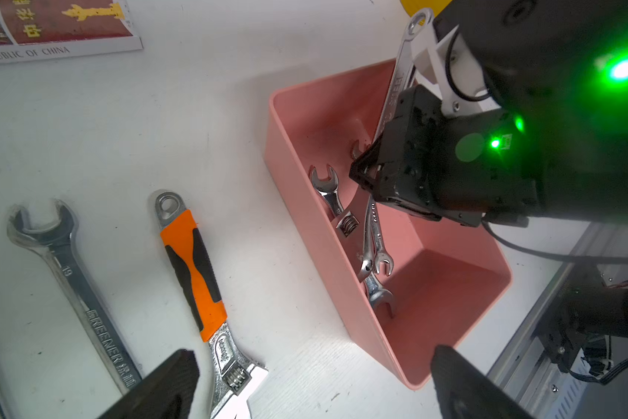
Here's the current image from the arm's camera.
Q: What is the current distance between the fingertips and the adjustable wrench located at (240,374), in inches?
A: 5.7
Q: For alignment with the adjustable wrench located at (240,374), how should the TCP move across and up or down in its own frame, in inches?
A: left 2.5, down 4.4
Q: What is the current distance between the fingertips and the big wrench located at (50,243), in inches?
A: 8.6
